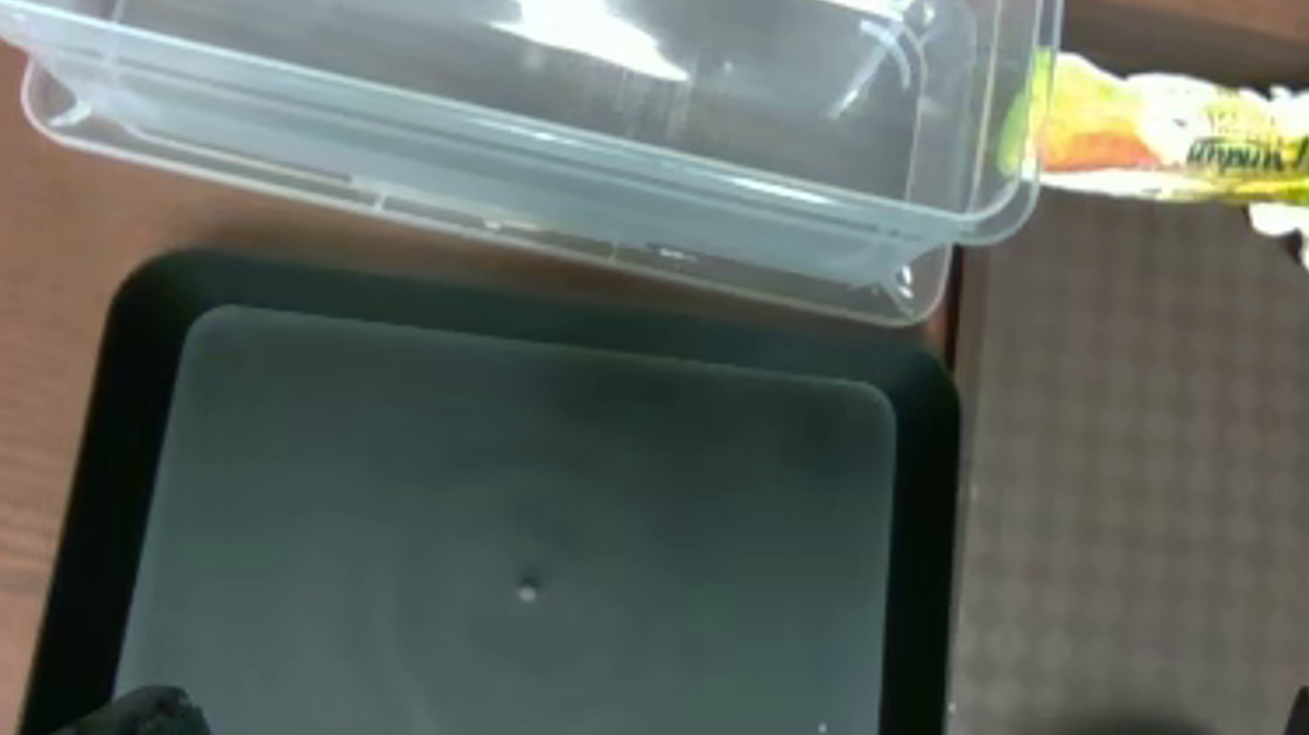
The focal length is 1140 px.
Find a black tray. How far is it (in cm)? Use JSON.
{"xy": [519, 537], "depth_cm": 38.4}
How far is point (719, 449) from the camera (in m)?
0.402
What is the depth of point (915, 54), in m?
0.441
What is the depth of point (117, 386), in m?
0.363
